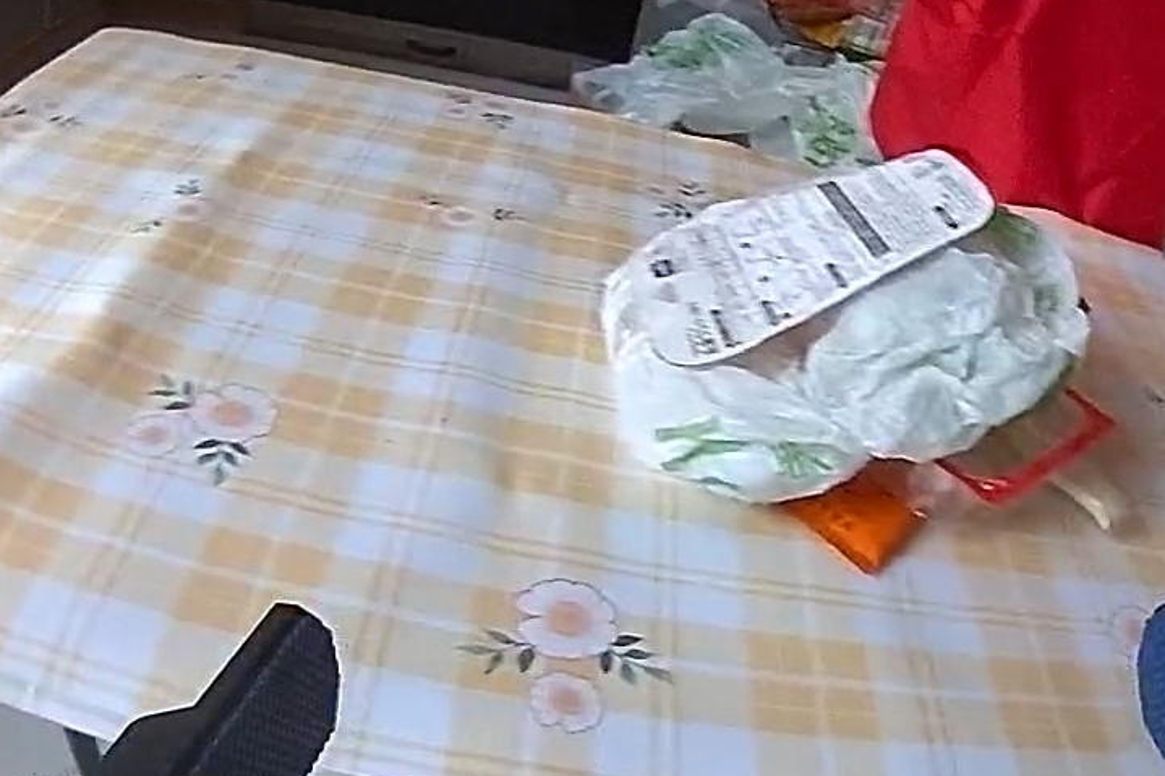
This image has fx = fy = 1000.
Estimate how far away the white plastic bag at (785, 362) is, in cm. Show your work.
Real size ≈ 21.2 cm
Edge pixels: (613, 373), (1084, 345)
Size in pixels = sqrt((1084 - 613)^2 + (373 - 345)^2) = 472 px
Depth = focal length * real size / size in pixels = 1000 * 21.2 / 472 = 44.9 cm
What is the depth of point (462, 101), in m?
0.74
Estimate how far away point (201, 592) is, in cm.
31.2
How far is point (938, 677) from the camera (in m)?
0.38
